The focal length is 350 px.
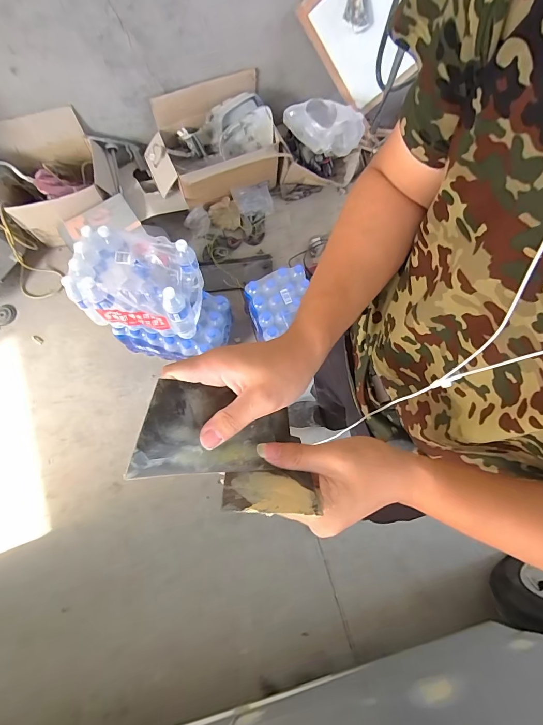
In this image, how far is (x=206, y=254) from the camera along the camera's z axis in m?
1.483

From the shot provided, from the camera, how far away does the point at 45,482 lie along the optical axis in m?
1.266

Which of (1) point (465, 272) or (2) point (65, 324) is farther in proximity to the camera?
(2) point (65, 324)

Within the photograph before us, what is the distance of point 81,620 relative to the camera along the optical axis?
114.3cm

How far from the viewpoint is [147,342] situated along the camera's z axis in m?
1.201

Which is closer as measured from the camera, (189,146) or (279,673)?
(279,673)

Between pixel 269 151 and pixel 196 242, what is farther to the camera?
pixel 196 242

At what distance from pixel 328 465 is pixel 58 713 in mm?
1431

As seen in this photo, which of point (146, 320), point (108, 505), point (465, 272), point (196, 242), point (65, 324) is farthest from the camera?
point (196, 242)

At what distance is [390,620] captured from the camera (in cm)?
117.4

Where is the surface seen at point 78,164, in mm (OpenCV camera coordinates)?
(-766, -787, 1391)

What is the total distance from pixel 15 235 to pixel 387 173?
4.901 ft

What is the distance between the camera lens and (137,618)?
114.2cm

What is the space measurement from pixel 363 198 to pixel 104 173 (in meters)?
1.322

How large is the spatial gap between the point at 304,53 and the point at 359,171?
48.7cm

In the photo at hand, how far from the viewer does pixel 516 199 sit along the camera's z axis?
8.40 inches

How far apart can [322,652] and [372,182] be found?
4.531 feet

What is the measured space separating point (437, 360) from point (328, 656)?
4.112 feet

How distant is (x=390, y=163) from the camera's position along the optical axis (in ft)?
1.127

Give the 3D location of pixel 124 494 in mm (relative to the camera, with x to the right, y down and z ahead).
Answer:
(-528, 476, 1260)

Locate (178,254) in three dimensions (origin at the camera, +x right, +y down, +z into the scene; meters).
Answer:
(-0.279, -0.322, 1.044)

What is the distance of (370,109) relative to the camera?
4.670ft

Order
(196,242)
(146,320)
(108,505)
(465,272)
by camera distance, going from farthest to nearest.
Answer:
1. (196,242)
2. (108,505)
3. (146,320)
4. (465,272)
